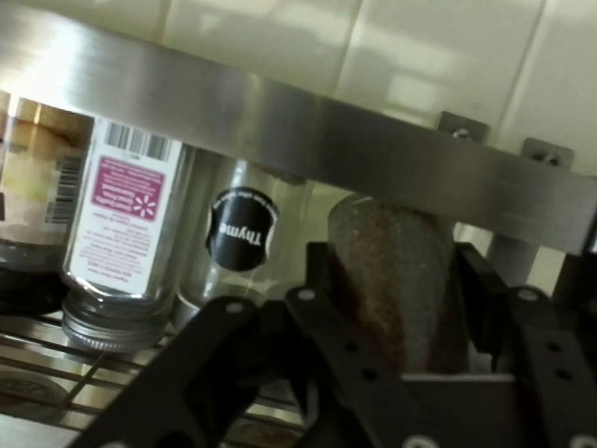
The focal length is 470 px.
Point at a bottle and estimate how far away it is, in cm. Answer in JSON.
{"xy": [116, 275], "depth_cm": 17.8}
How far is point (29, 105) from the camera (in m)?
0.170
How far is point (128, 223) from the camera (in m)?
0.173
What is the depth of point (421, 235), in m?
0.147
